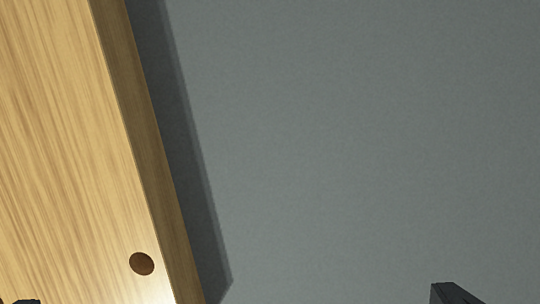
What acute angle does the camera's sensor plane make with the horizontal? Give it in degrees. 21
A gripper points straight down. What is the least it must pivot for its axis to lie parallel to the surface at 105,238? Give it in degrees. 90
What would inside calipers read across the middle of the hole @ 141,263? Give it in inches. 0.5
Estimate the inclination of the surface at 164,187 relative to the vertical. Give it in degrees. 0
